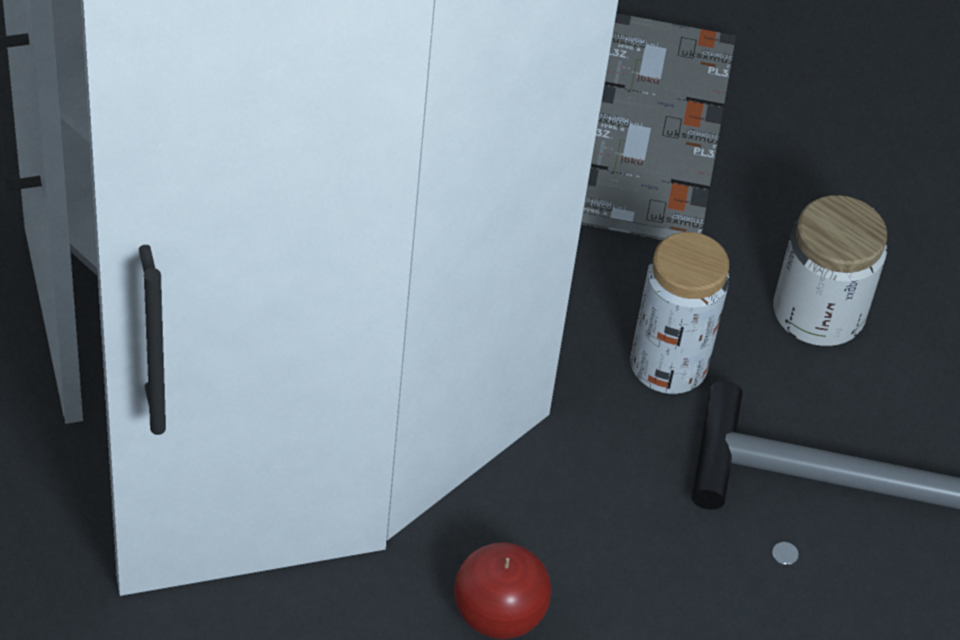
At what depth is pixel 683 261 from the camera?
2041 mm

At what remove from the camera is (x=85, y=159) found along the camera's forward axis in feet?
7.12

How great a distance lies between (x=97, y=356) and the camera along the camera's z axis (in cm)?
211.5

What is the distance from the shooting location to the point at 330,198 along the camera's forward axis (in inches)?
65.62

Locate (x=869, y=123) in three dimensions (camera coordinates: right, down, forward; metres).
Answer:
(0.350, -0.177, 2.340)

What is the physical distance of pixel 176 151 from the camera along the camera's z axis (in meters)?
1.59

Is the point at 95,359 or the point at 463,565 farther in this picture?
the point at 95,359

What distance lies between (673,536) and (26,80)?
0.62 m

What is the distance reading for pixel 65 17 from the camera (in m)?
2.03

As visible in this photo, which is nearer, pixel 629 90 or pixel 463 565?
pixel 463 565

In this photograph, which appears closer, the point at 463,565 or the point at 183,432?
the point at 183,432

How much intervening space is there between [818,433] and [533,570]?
1.015 ft

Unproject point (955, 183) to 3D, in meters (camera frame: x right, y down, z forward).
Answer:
(0.421, -0.121, 2.303)

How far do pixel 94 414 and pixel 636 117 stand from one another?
55.9 cm

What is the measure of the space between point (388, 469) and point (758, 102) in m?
0.61

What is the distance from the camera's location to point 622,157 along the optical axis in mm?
2270

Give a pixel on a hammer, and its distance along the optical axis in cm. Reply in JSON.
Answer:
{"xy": [798, 461], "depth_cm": 207.5}

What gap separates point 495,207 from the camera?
179.9 cm
